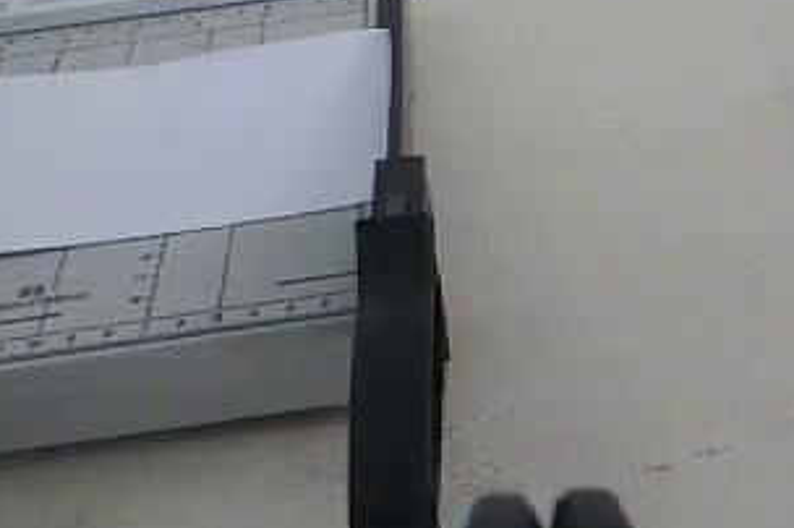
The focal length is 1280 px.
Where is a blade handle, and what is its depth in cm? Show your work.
Position in the image: (395, 388)
Endpoints: (351, 390), (443, 394)
Size in the image = √((443 - 351)² + (394 - 390)²) = 92 px
Real size ≈ 2.0 cm
Distance = focal length · real size / size in the image = 1280 · 2.0 / 92 = 27.8 cm
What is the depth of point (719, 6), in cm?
55.0
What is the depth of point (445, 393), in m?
0.381
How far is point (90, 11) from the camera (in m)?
0.512
